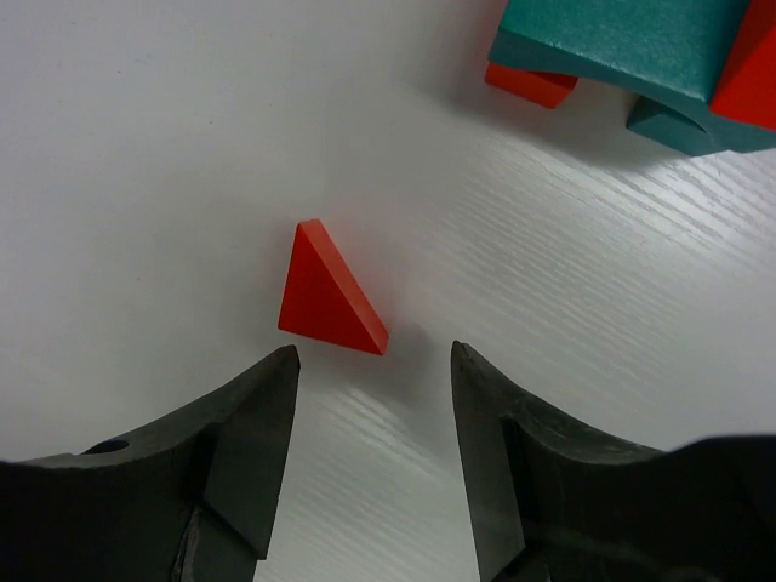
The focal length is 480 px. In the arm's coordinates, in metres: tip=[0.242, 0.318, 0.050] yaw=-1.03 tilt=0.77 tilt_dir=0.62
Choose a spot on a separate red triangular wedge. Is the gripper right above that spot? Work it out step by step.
Separate red triangular wedge: pixel (327, 308)
Spot straight below the gripper: (373, 356)
Offset right in the picture ≈ -0.014 m
Offset up in the picture ≈ 0.016 m
Picture right, in the arm's axes = (cos(yaw), sin(yaw)) = (cos(-1.03), sin(-1.03)) = (0.515, -0.857)
Picture up, in the arm's axes = (-sin(yaw), cos(yaw)) = (0.857, 0.515)
Move = offset right × picture right + offset up × picture up = -0.014 × (0.515, -0.857) + 0.016 × (0.857, 0.515) = (0.007, 0.020) m
Goal = tip + move = (0.242, 0.318) + (0.007, 0.020) = (0.249, 0.338) m
Distance to move = √(0.007² + 0.020²) = 0.021 m
Lined up (within 0.02 m)? 0.021 ≥ 0.02, so no
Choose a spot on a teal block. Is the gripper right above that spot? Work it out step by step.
Teal block: pixel (661, 49)
Spot straight below the gripper: (373, 356)
Offset right in the picture ≈ 0.069 m
Offset up in the picture ≈ 0.078 m
Picture right, in the arm's axes = (cos(yaw), sin(yaw)) = (cos(-1.03), sin(-1.03)) = (0.515, -0.857)
Picture up, in the arm's axes = (-sin(yaw), cos(yaw)) = (0.857, 0.515)
Move = offset right × picture right + offset up × picture up = 0.069 × (0.515, -0.857) + 0.078 × (0.857, 0.515) = (0.102, -0.019) m
Goal = tip + move = (0.242, 0.318) + (0.102, -0.019) = (0.344, 0.299) m
Distance to move = √(0.102² + (-0.019)²) = 0.104 m
Lined up (within 0.02 m)? 0.104 ≥ 0.02, so no
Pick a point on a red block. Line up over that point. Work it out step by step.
Red block: pixel (548, 90)
Spot straight below the gripper: (373, 356)
Offset right in the picture ≈ 0.052 m
Offset up in the picture ≈ 0.079 m
Picture right, in the arm's axes = (cos(yaw), sin(yaw)) = (cos(-1.03), sin(-1.03)) = (0.515, -0.857)
Picture up, in the arm's axes = (-sin(yaw), cos(yaw)) = (0.857, 0.515)
Move = offset right × picture right + offset up × picture up = 0.052 × (0.515, -0.857) + 0.079 × (0.857, 0.515) = (0.094, -0.004) m
Goal = tip + move = (0.242, 0.318) + (0.094, -0.004) = (0.336, 0.314) m
Distance to move = √(0.094² + (-0.004)²) = 0.094 m
Lined up before moving (within 0.02 m)? 0.094 ≥ 0.02, so no
